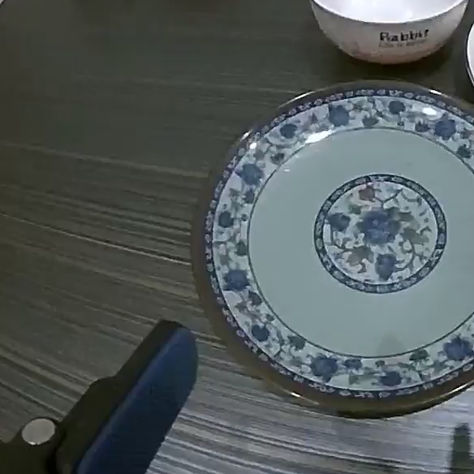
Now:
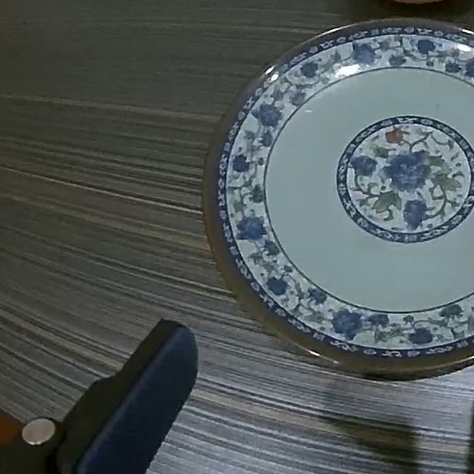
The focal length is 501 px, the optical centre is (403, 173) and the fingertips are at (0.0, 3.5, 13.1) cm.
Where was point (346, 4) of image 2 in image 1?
[324, 64]
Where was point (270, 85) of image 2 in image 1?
[252, 145]
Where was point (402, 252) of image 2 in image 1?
[374, 301]
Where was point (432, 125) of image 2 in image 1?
[402, 183]
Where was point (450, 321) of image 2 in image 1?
[418, 365]
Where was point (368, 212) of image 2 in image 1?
[343, 265]
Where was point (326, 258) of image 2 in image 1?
[305, 308]
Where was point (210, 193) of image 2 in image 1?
[198, 247]
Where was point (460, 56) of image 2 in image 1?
[429, 116]
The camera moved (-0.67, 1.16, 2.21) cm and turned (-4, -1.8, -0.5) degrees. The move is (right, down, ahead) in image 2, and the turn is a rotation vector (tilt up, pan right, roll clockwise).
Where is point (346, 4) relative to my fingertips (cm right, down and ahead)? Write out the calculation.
Same point in image 1: (324, 64)
Lens distortion: too large to triangulate
Depth ≈ 32.3 cm
Right of the camera ≈ -3.8 cm
Down from the camera ≈ -11.4 cm
From the fingertips = (right, down, depth) − fingertips = (-3.8, -11.4, 32.3) − (0.0, 3.5, 13.1) = (-3.8, -14.9, 19.2) cm
Between the fingers? no
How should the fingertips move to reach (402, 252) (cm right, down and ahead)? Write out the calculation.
Same point in image 1: (374, 301)
Lens distortion: small
Without the rotation = (374, 301) rotated by (4, 1.8, 0.5) degrees = (389, 264)
Shift in x = 389 − 402 = -13 px
Pixels from centre = 389 − 403 = -14 px
Depth = (focal length × move right − pixels from centre × move ahead) ÷ shift = (501 × (-0.67) − (-14) × 2.21) ÷ (-13) = (-335.67 − (-30.94)) ÷ (-13) = -304.73 ÷ (-13) = 23.4 cm
Right of the camera = (x − centre x) × depth ÷ focal length = (402 − 403) × 23.4 ÷ 501 = 0.0 cm
Down from the camera = (y − centre y) × depth ÷ focal length = (252 − 173) × 23.4 ÷ 501 = 3.7 cm
From the fingertips = (right, down, depth) − fingertips = (0.0, 3.7, 23.4) − (0.0, 3.5, 13.1) = (0.0, 0.2, 10.3) cm
Between the fingers? no
